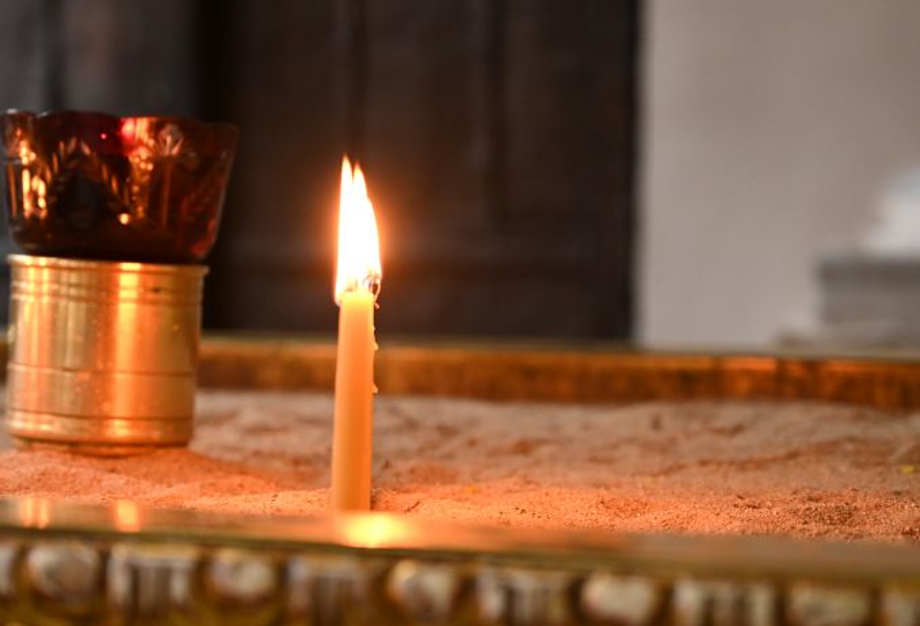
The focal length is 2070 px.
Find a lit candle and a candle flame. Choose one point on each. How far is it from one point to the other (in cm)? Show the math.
Lit candle: at (354, 343), depth ≈ 53.7 cm
Candle flame: at (357, 236), depth ≈ 55.8 cm
Offset across the image ≈ 2.9 cm
Depth offset = 55.8 − 53.7 = 2.1 cm
Straight-line distance = √(offset across the image² + depth offset²) = √(2.9² + 2.1²) = 3.6 cm
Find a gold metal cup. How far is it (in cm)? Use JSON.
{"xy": [102, 354], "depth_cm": 64.5}
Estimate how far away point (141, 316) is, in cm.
65.0
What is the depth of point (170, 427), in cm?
66.9
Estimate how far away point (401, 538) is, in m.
0.450
